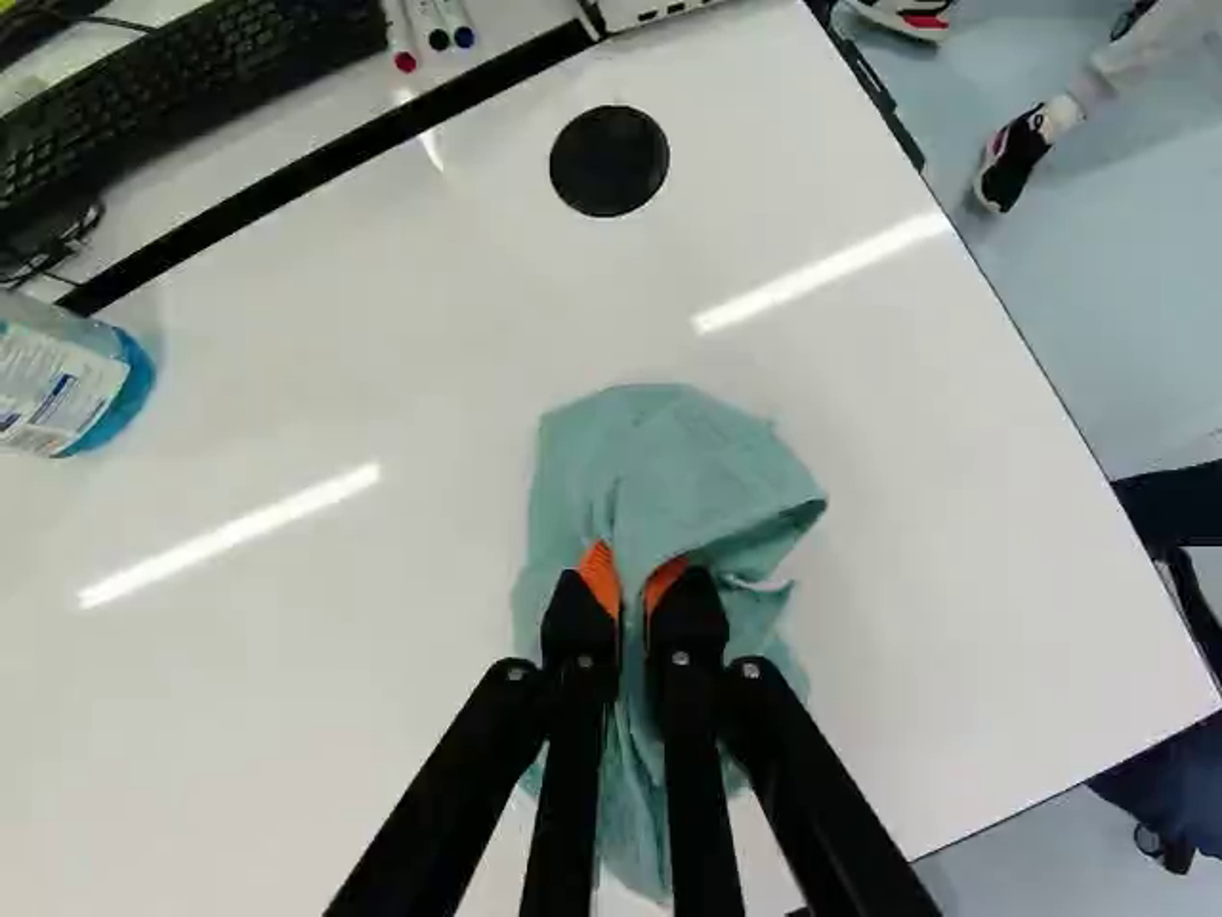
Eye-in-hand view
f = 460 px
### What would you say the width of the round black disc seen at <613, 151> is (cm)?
9.0cm

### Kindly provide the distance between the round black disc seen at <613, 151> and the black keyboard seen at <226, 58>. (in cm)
32.1cm

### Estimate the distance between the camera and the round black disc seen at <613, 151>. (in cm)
34.0cm

